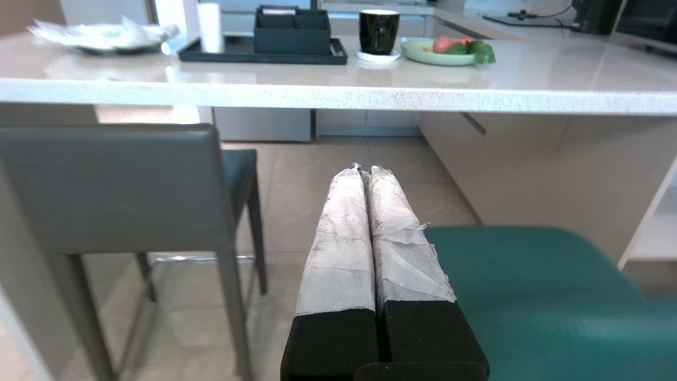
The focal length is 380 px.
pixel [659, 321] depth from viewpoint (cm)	26
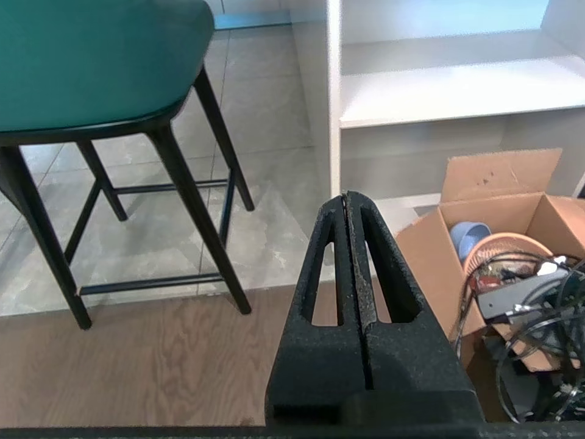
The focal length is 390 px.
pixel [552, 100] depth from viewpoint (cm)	69
